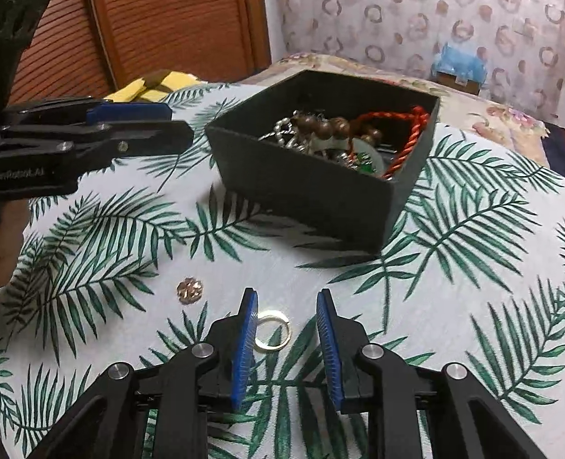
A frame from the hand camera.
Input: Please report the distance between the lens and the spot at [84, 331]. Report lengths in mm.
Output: Approximately 141 mm.
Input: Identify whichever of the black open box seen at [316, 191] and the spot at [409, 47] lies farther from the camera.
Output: The spot at [409, 47] is further away.
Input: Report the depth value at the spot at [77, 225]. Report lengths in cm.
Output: The camera is 21.2 cm from the spot at [77, 225].
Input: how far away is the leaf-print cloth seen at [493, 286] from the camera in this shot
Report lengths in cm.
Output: Approximately 12.9 cm.
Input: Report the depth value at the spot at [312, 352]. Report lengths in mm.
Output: It's about 126 mm away.
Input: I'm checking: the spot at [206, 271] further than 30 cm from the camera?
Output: nope
